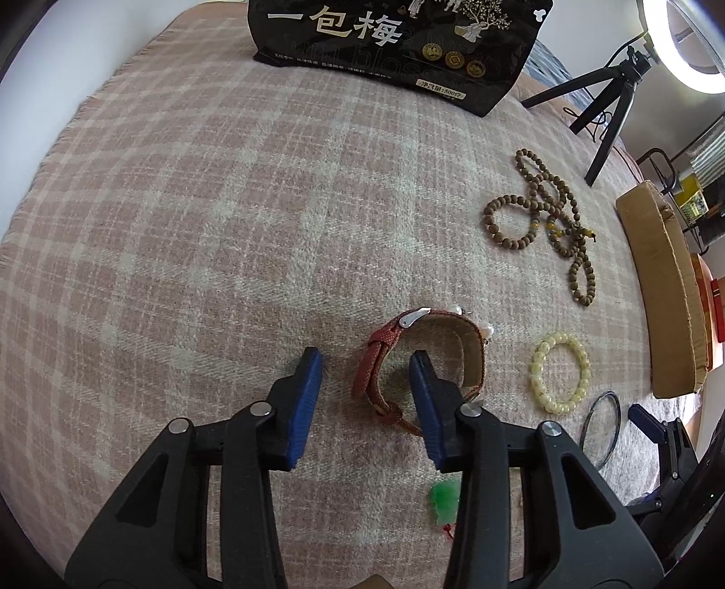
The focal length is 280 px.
Q1. whether point column 583, row 332 is farther from the viewer than point column 197, row 176
[A] Yes [B] No
A1. [A] Yes

Q2. If I drew a straight line from point column 457, row 110 to point column 478, row 215, how long would it be?
[A] 0.122 m [B] 0.087 m [C] 0.171 m [D] 0.240 m
A2. [A] 0.122 m

Q3. Estimate the distance between the camera and point column 478, row 215.
[A] 0.035 m [B] 0.166 m [C] 0.076 m [D] 0.364 m
A3. [B] 0.166 m

Q4. How far is point column 487, row 143 located from point column 583, row 332?
[A] 0.171 m [B] 0.286 m
A4. [A] 0.171 m

Q5. Less than 0.28 m from the camera: is that where point column 497, row 400 is?
[A] Yes [B] No
A5. [A] Yes

